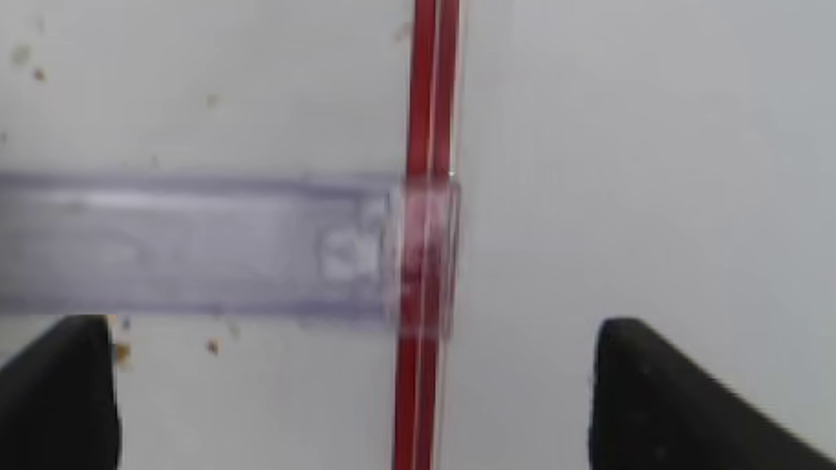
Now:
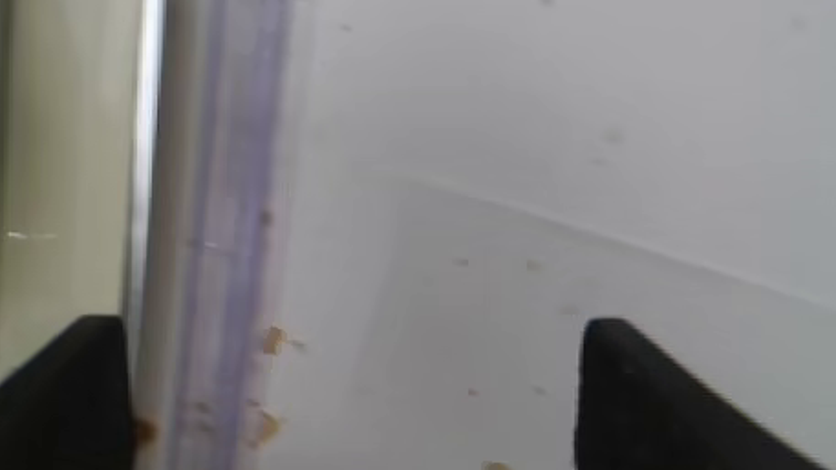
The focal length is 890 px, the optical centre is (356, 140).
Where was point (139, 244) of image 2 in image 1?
out of view
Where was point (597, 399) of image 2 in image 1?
on the gripper
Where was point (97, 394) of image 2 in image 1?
on the gripper
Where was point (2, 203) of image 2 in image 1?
out of view
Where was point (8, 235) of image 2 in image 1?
out of view
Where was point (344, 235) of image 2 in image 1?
out of view
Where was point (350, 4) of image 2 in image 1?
out of view
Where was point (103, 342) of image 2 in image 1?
on the gripper
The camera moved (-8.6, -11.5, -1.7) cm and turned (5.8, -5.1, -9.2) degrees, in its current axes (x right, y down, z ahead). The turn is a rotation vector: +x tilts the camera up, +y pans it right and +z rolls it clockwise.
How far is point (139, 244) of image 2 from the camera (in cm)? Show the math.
Match in image 1: out of view, so can't triangulate
Depth ≈ 21.8 cm
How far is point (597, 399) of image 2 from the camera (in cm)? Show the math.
Match in image 1: it moves with the camera, so can't triangulate
Depth ≈ 10.1 cm
